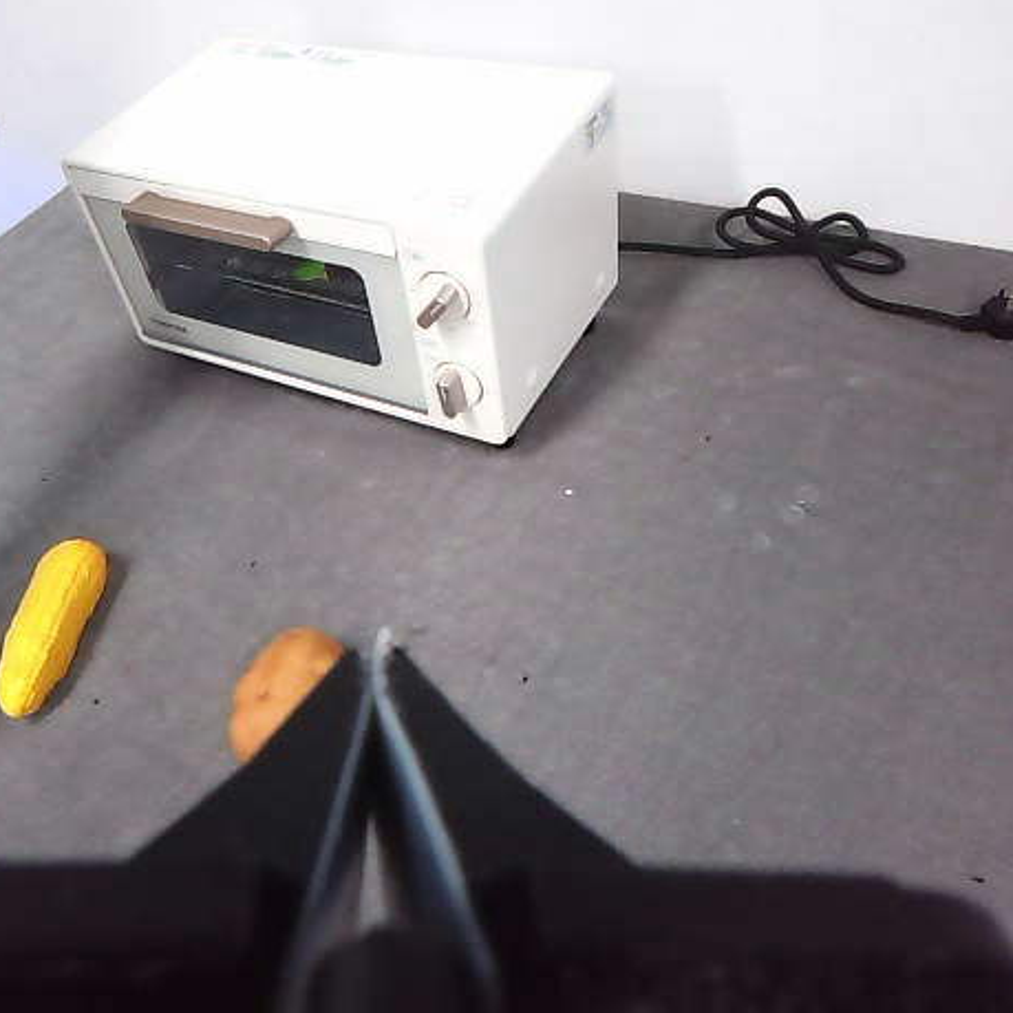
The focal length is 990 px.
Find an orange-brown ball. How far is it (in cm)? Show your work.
Location: (285, 683)
Endpoints: (227, 740), (322, 629)
Size in pixels = sqrt((322 - 227)^2 + (740 - 629)^2) = 146 px
True size: about 8.5 cm
Depth = focal length * true size / size in pixels = 990 * 8.5 / 146 = 57.6 cm
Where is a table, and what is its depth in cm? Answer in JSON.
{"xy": [758, 550], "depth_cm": 64.3}
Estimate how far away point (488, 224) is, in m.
0.600
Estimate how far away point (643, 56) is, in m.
0.838
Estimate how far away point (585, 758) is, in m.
0.568
